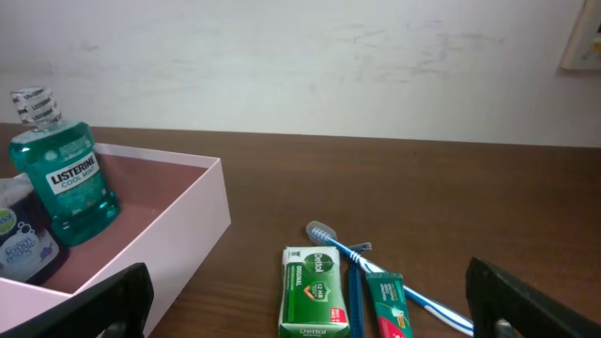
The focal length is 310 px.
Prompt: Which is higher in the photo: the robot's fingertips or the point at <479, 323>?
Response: the robot's fingertips

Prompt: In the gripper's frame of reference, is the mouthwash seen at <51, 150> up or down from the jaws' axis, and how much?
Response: down 3.9 cm

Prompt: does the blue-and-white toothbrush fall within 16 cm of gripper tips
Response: no

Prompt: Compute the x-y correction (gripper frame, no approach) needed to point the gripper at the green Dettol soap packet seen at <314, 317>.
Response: right 1.2 cm; down 13.3 cm

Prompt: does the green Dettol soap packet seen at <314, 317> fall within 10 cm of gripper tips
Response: no

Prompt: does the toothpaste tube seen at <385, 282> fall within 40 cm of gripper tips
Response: yes

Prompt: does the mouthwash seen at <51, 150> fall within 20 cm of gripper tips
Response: no

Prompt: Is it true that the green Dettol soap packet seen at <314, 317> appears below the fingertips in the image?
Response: yes

